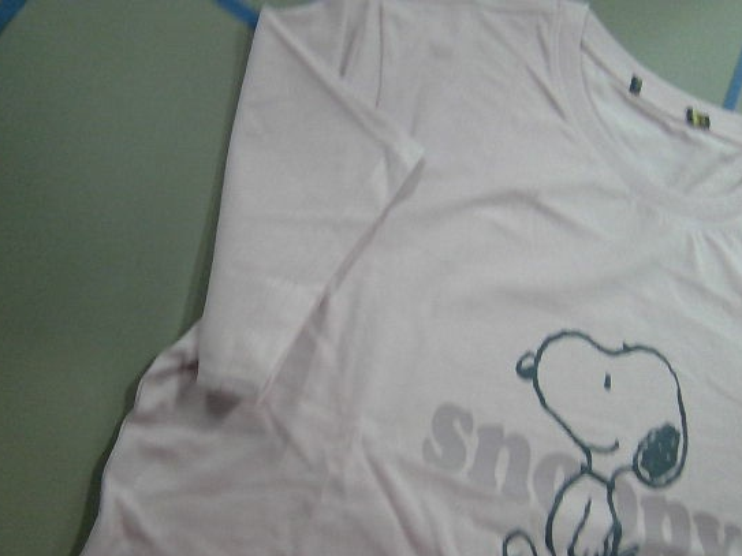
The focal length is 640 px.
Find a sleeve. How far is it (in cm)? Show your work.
Pixel: (319, 163)
Endpoints: (225, 181), (383, 212)
Span in pixels = √((383 - 225)² + (212 - 181)²) = 161 px
Physical span ≈ 8.9 cm
Distance from the camera = focal length × physical span / span in pixels = 640 × 8.9 / 161 = 35.4 cm
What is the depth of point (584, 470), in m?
0.367
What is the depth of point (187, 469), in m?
0.303
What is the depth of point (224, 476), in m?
0.308
